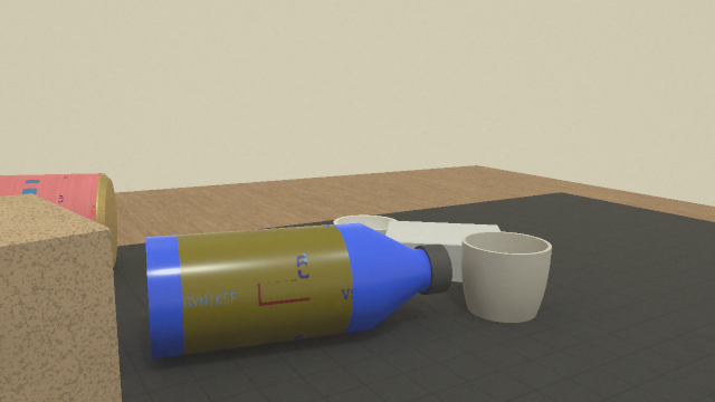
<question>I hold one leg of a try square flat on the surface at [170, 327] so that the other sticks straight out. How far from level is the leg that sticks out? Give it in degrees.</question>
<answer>10</answer>
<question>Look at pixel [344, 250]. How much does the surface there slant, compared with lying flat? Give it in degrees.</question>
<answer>43</answer>
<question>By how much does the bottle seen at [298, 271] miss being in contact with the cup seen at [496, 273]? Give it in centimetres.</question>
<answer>1.7</answer>
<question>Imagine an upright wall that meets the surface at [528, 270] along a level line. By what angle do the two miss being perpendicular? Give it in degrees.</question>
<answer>88</answer>
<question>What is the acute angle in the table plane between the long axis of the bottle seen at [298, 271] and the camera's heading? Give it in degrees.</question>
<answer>70</answer>
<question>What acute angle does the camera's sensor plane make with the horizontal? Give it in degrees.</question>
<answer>79</answer>
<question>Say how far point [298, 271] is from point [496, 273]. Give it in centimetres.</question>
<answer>12.3</answer>
